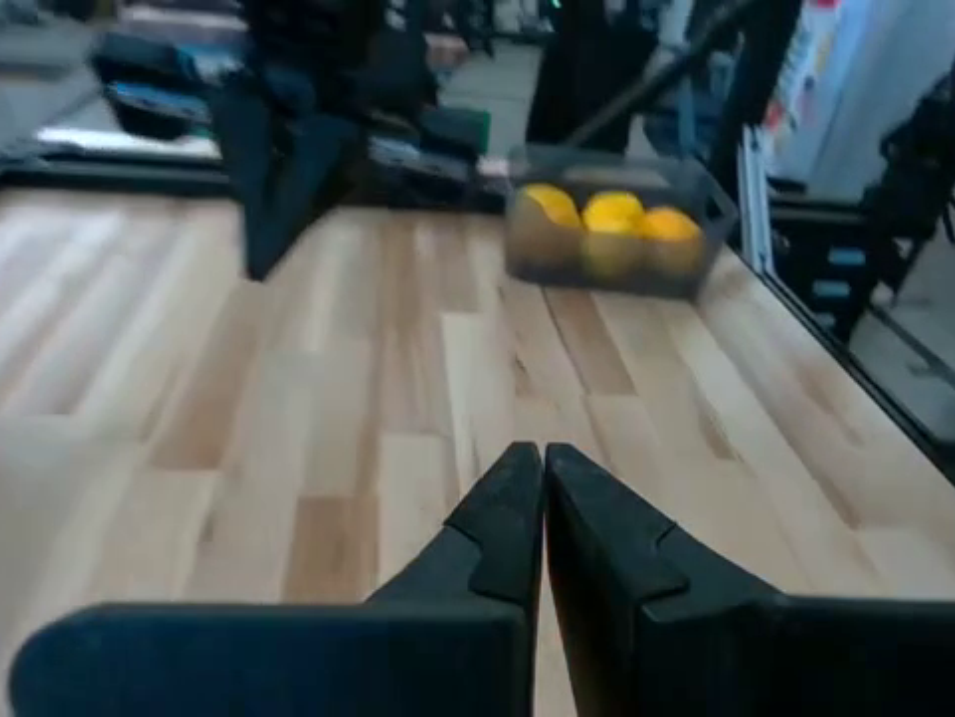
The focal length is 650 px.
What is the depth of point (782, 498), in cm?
38.0
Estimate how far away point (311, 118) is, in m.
0.30
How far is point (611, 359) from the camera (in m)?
0.48
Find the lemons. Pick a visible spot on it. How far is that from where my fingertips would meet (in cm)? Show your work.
Where the fingertips would meet: at (547, 476), depth ~ 11.0 cm
Lemons: at (609, 212), depth ~ 59.6 cm
Ahead = object depth - fingertip depth = 59.6 - 11.0 = 48.6 cm
Right of the fingertips ~ 10.3 cm
Down from the fingertips ~ -15.9 cm
Straight-line distance = sqrt(ahead**2 + right**2 + down**2) = sqrt(48.6**2 + 10.3**2 + (-15.9)**2) = 52.2 cm
